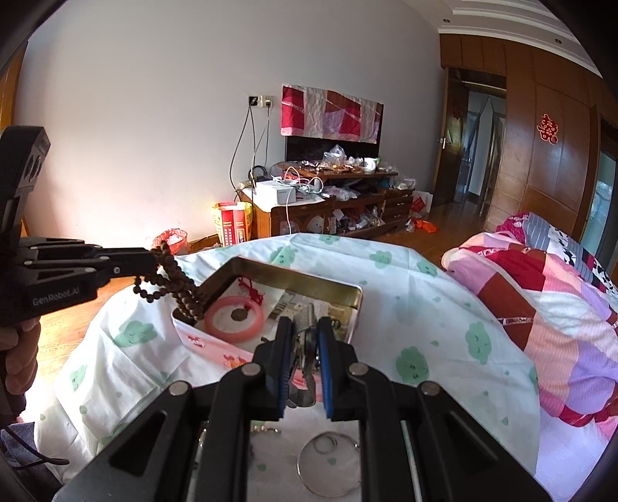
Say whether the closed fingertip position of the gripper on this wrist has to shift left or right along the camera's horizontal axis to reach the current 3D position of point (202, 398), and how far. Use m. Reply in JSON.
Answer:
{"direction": "left", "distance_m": 0.034}

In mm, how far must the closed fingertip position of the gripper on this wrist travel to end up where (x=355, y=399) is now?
67

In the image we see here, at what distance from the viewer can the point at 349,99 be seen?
55.49 inches

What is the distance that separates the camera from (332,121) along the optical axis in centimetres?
144.7

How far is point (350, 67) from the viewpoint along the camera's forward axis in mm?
1405

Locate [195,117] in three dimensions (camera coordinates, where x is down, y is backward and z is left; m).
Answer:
(-0.889, -1.145, 0.649)

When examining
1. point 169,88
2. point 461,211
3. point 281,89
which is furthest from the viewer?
point 461,211

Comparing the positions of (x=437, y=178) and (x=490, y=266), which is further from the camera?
(x=437, y=178)

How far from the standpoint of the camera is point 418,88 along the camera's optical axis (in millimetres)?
1828

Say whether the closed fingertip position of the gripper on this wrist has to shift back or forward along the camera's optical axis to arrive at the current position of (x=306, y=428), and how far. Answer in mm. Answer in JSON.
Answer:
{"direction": "forward", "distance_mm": 55}

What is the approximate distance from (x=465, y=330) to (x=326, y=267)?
0.254 meters

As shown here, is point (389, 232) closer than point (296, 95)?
No

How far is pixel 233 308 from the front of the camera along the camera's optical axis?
31.4 cm

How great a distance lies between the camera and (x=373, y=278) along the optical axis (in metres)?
0.386

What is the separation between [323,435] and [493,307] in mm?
479

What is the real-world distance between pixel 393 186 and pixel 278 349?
1951 mm

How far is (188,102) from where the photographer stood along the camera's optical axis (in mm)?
1067

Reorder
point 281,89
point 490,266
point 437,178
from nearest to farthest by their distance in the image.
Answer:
1. point 490,266
2. point 281,89
3. point 437,178

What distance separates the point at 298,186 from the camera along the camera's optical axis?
135.7 centimetres

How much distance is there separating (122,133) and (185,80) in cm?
49.5

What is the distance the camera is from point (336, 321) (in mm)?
305

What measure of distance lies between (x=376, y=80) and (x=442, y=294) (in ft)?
6.966

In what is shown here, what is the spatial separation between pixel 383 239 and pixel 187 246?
1.485m

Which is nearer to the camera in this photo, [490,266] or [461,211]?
[490,266]

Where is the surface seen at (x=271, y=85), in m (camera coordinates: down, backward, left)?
(-1.194, -1.255, 0.204)

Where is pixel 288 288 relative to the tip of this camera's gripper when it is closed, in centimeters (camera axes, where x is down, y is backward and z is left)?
(0.1, -21.9, 2.1)

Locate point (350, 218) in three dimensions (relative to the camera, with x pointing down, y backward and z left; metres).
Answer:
(-0.333, -1.715, -0.366)
